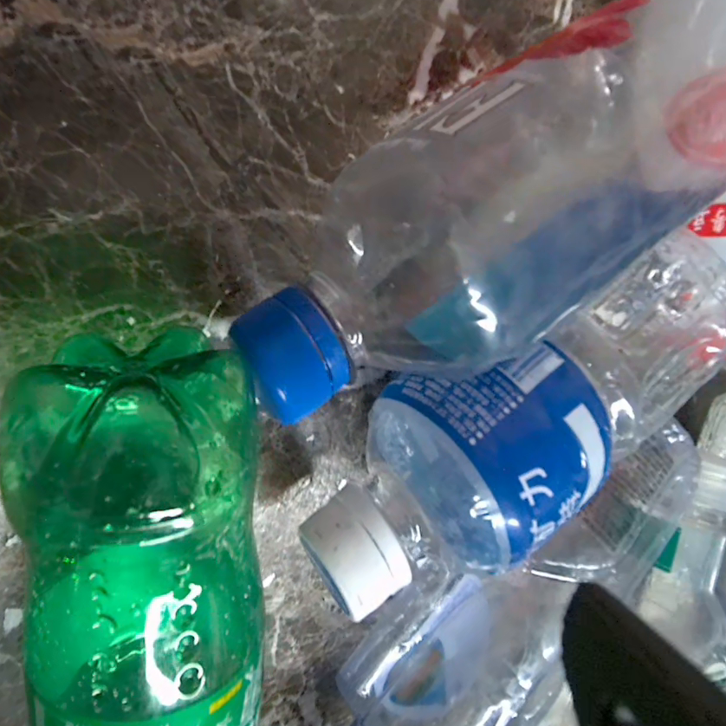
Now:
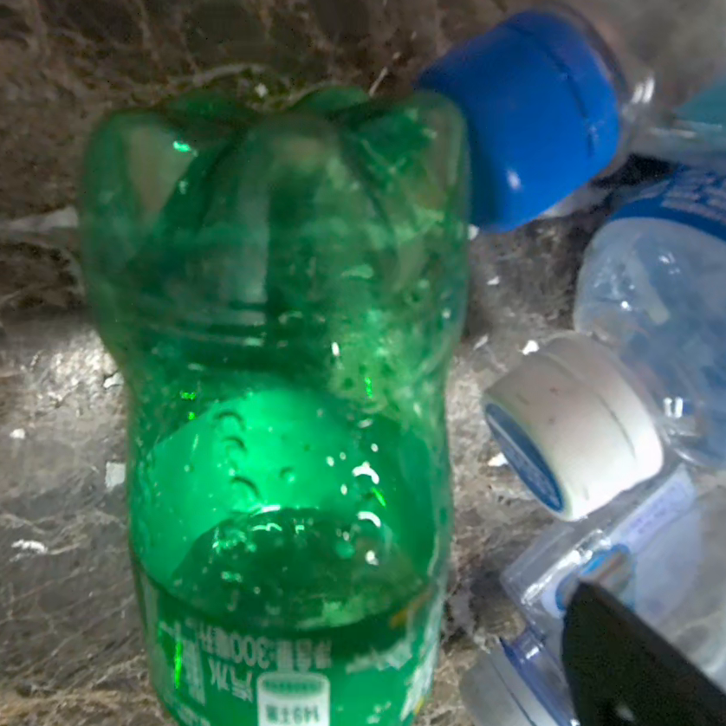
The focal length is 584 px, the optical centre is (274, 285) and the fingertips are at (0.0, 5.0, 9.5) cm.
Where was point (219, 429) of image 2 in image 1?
[89, 582]
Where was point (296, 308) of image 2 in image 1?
[136, 506]
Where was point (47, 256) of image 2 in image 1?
out of view
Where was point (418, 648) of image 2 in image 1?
out of view
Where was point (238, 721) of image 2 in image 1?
out of view
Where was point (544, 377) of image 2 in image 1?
[332, 515]
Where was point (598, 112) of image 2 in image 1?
[332, 355]
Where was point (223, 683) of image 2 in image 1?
out of view
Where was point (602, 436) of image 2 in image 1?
[368, 558]
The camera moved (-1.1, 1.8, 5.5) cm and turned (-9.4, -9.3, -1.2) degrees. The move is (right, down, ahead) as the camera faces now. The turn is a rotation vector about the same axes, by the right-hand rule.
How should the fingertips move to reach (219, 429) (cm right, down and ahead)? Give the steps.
Match in image 1: (89, 582)
Lens distortion: small, but non-square pixels can throw off triangulation
Depth by eye ≈ 8.4 cm
Right of the camera ≈ -0.8 cm
Down from the camera ≈ 1.9 cm
From the fingertips = (right, down, depth) - fingertips = (-0.8, 1.9, 8.4) - (0.0, 5.0, 9.5) = (-0.8, -3.1, -1.1) cm
Between the fingers? no
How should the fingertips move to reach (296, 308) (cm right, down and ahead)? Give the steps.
Match in image 1: (136, 506)
Lens distortion: small, but non-square pixels can throw off triangulation
Depth by eye ≈ 7.8 cm
Right of the camera = (x - centre x) · depth / focal length = (296 - 274) · 7.8 / 584 = 0.3 cm
Down from the camera = (y - centre y) · depth / focal length = (308 - 285) · 7.8 / 584 = 0.3 cm
From the fingertips = (right, down, depth) - fingertips = (0.3, 0.3, 7.8) - (0.0, 5.0, 9.5) = (0.3, -4.7, -1.7) cm
Between the fingers? no
